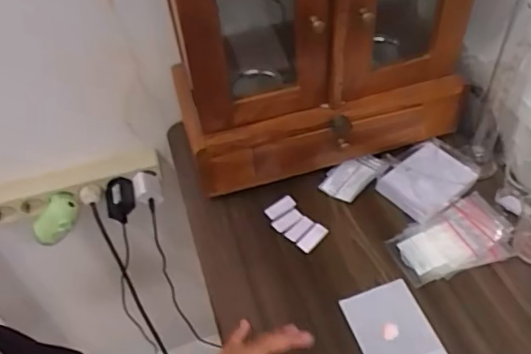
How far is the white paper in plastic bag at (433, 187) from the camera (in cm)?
71.7
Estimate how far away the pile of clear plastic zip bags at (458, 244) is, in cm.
65.7
